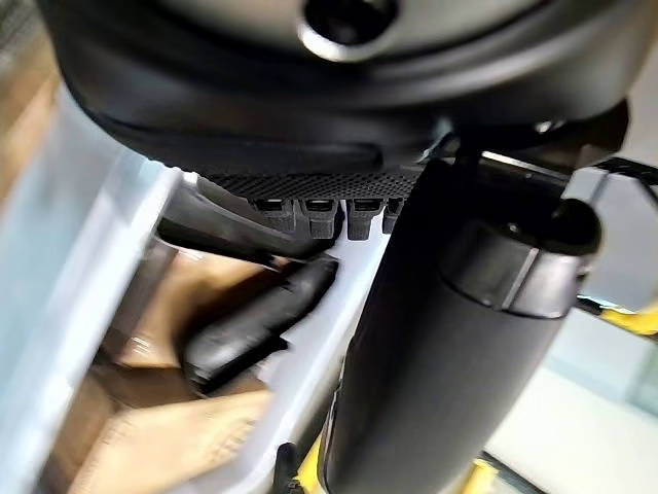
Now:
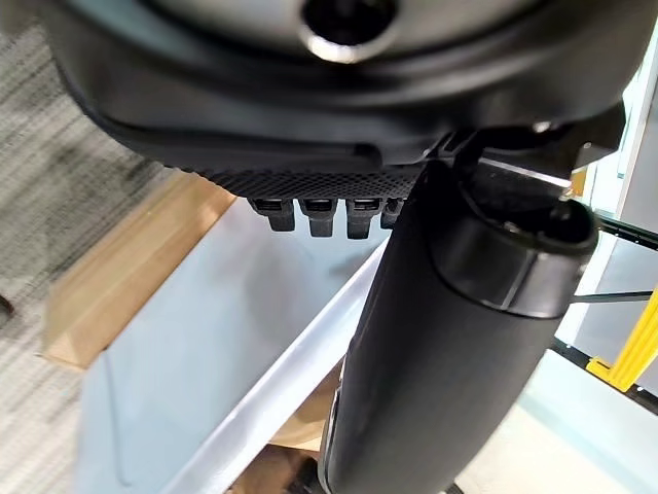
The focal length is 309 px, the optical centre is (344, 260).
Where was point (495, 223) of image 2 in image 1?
on the gripper
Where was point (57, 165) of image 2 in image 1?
out of view
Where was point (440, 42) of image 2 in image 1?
on the gripper
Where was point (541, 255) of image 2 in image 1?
on the gripper
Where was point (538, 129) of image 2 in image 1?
on the gripper
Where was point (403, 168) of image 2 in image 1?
on the gripper
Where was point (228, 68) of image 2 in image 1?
on the gripper
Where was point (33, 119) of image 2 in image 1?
out of view
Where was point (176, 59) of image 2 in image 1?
on the gripper
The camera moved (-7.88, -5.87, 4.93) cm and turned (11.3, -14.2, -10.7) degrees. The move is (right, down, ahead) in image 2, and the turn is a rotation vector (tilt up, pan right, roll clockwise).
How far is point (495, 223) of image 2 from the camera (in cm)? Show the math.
Match in image 1: it moves with the camera, so can't triangulate
Estimated depth: about 4.9 cm
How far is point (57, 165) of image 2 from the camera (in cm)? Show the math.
Match in image 1: out of view, so can't triangulate
Estimated depth: about 43.8 cm
